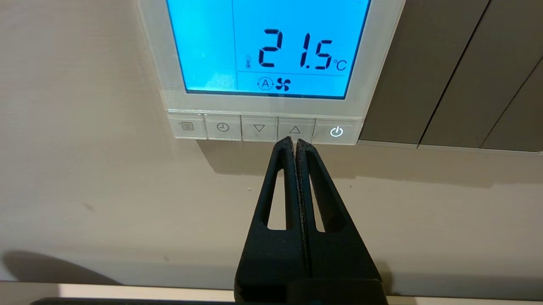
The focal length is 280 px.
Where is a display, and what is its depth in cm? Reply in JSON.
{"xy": [272, 48], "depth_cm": 9.9}
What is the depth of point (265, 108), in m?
0.117
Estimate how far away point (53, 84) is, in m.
0.131
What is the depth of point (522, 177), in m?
0.170
